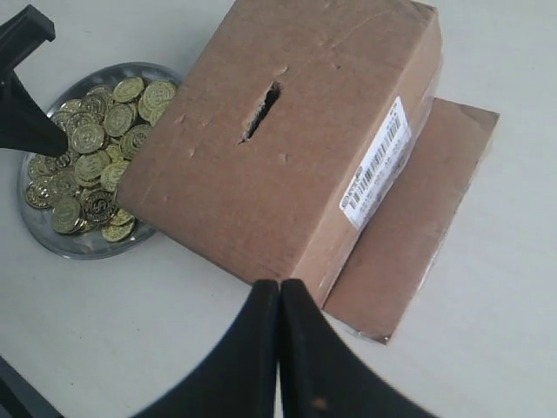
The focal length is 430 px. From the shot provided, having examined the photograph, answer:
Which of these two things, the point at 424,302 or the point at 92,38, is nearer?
the point at 424,302

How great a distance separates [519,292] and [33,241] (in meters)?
0.421

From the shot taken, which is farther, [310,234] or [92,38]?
[92,38]

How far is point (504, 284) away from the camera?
0.295 meters

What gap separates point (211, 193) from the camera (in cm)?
25.6

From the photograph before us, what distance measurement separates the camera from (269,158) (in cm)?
25.4

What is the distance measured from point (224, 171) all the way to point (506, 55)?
10.15 inches

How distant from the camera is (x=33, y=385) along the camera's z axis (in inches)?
14.52

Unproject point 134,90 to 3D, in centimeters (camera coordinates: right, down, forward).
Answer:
(-14.3, -10.3, 43.3)

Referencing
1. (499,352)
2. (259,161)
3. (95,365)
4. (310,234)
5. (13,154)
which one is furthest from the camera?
(13,154)

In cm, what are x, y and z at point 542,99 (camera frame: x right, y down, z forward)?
(20.4, -7.1, 33.2)

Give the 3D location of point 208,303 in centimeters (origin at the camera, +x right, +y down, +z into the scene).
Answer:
(-5.6, 9.0, 35.0)

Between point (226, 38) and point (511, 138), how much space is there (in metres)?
0.224

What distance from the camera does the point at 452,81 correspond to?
0.358 m

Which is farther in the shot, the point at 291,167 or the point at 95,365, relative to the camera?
the point at 95,365

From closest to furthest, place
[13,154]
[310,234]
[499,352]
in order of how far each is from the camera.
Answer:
[310,234] → [499,352] → [13,154]

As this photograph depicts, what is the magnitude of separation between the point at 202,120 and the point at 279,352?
7.90 inches

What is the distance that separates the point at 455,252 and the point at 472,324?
5.0cm

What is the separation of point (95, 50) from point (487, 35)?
405 mm

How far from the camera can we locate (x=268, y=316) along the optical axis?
0.308 feet

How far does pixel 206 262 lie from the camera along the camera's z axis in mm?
364

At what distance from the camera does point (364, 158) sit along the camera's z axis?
247 mm

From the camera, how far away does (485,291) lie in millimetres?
296
